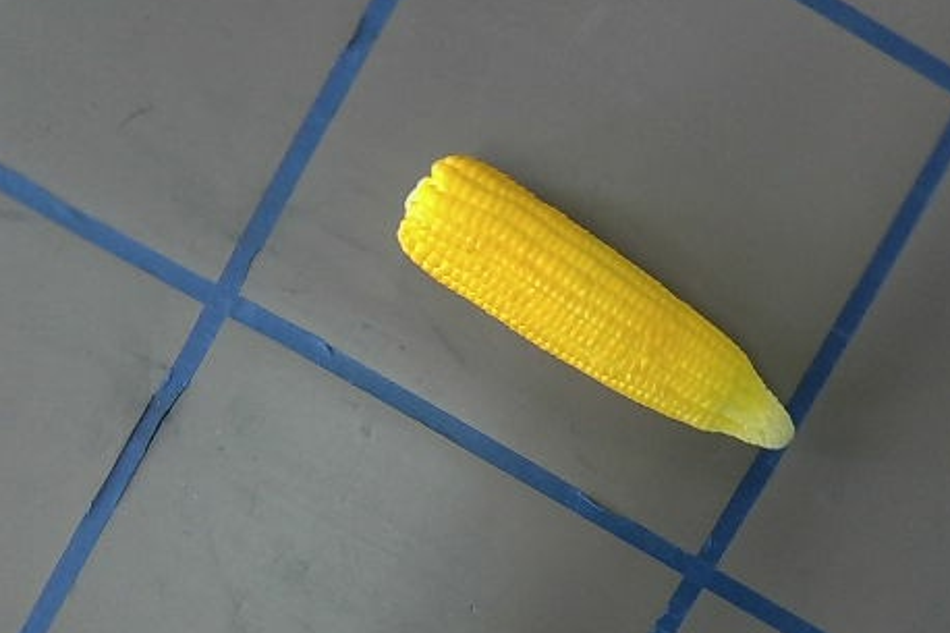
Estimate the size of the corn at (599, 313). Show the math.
Physical size ≈ 18.1 cm
Opposite edges: (415, 190), (790, 440)
Apparent size = √((790 - 415)² + (440 - 190)²) = 451 px
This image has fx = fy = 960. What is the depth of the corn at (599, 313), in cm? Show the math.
Depth = focal length · physical size / apparent size = 960 · 18.1 / 451 = 38.5 cm
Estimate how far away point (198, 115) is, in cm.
41.1
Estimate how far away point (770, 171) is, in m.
0.414
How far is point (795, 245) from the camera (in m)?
0.416
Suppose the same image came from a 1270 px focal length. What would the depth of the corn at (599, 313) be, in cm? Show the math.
Depth = focal length · physical size / apparent size = 1270 · 18.1 / 451 = 51.0 cm
